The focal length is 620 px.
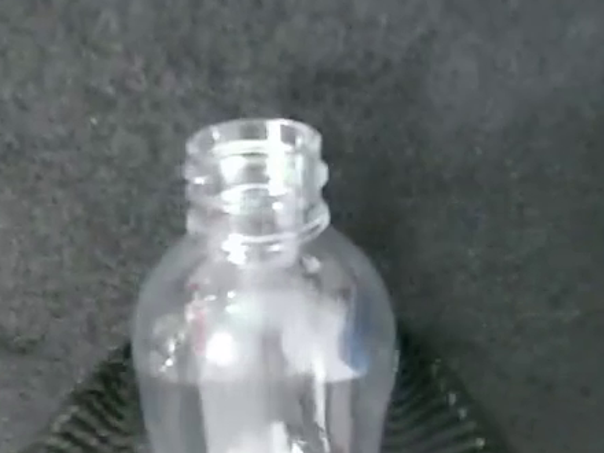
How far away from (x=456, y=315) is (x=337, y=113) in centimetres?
4.4

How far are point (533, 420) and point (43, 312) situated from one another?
10.1 centimetres

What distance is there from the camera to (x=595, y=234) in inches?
4.17

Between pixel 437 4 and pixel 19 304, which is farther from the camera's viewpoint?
pixel 19 304

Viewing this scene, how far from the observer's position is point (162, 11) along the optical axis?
0.313 feet

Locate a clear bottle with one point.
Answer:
(256, 309)

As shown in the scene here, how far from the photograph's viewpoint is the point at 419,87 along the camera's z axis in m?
0.10

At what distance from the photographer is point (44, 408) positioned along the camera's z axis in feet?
0.45

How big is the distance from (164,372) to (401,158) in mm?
53

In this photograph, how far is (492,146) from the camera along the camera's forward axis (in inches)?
3.96

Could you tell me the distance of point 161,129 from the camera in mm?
104

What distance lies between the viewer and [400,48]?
9.5 centimetres

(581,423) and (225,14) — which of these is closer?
(225,14)

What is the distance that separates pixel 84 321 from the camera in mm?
124

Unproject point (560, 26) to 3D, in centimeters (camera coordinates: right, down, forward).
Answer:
(3.6, -2.8, 9.2)

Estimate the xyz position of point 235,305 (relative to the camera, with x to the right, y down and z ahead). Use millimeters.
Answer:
(-11, 13, 101)
